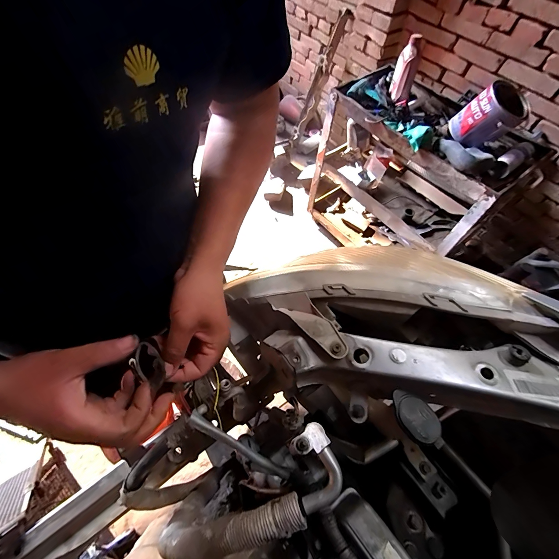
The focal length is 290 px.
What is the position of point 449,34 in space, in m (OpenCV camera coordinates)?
(0.755, -1.100, 1.298)

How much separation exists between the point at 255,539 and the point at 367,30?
1.983m

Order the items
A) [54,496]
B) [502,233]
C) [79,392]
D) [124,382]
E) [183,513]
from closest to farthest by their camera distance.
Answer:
[79,392], [124,382], [183,513], [54,496], [502,233]

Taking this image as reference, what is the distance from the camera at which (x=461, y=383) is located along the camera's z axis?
33.1 cm

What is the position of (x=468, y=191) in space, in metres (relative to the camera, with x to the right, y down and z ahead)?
(0.605, -0.287, 0.955)

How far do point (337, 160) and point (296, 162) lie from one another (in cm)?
59.0

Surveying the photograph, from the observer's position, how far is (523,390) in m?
0.327

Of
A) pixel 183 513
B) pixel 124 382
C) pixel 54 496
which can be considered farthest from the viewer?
pixel 54 496

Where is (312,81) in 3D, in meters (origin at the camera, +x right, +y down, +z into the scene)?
(0.212, -1.323, 1.896)

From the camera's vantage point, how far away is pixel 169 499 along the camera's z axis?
0.511 metres

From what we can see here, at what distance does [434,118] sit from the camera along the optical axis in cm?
114.3

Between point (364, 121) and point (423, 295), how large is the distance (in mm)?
936

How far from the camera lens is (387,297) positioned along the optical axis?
0.393 m

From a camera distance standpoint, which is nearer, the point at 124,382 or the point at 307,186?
the point at 124,382

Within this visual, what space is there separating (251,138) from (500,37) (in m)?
1.458

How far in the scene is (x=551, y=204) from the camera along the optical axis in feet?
4.549

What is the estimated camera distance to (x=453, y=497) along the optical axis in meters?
0.420

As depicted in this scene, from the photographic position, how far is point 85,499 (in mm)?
663

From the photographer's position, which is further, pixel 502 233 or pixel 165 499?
pixel 502 233

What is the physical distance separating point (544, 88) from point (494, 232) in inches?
28.10

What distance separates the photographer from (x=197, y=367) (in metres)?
0.347

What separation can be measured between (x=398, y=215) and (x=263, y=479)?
1.160 metres

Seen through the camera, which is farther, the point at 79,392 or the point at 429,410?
the point at 429,410
